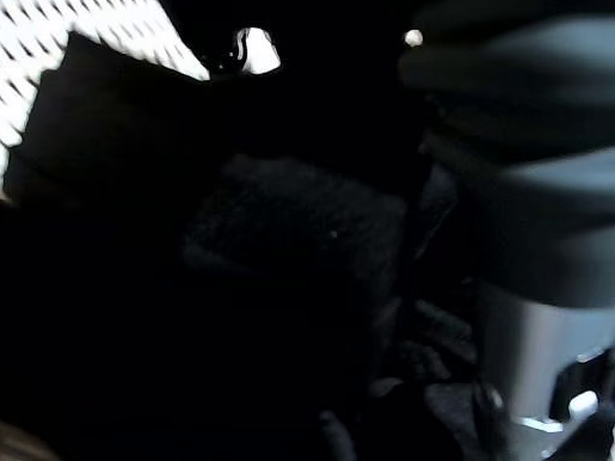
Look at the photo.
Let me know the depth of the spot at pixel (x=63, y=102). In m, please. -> Approximately 0.127 meters.
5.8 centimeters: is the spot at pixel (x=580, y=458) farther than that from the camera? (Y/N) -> Y.
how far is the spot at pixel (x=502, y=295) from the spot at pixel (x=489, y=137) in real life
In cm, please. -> Approximately 3.1 centimeters.
